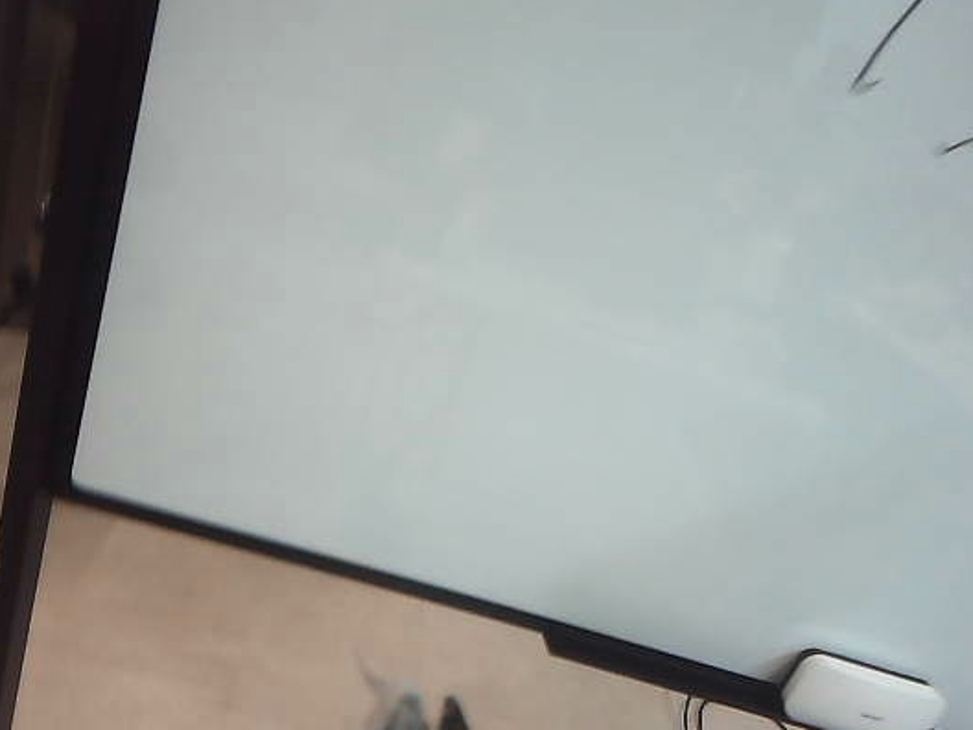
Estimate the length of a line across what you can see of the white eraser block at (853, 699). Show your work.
Actual span ≈ 12.6 cm
Opposite edges: (787, 680), (934, 723)
Span in the image = √((934 - 787)² + (723 - 680)²) = 153 px
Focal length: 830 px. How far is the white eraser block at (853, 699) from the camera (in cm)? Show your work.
Depth = focal length · actual span / span in the image = 830 · 12.6 / 153 = 68.4 cm
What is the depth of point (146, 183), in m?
0.527
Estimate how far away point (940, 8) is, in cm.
49.3
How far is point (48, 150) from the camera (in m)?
2.174
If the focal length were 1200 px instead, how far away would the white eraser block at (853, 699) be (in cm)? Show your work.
Depth = focal length · actual span / span in the image = 1200 · 12.6 / 153 = 98.8 cm
